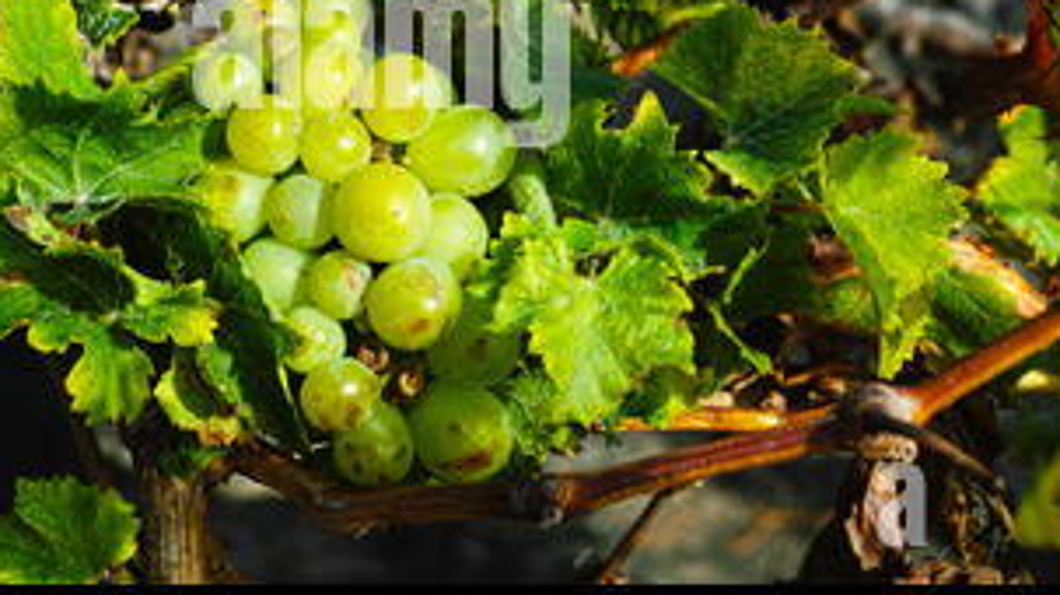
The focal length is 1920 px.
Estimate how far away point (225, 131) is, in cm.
28.3
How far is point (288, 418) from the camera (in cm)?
27.4
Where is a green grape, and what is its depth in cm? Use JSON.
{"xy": [463, 152], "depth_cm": 27.8}
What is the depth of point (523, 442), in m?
0.279
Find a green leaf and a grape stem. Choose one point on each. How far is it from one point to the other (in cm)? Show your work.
Green leaf: at (893, 229), depth ≈ 28.4 cm
Grape stem: at (701, 456), depth ≈ 27.7 cm
Difference in the image plane ≈ 4.4 cm
Depth difference = 28.4 - 27.7 = 0.7 cm
Total distance = √(difference in the image plane² + depth difference²) = √(4.4² + 0.7²) = 4.5 cm
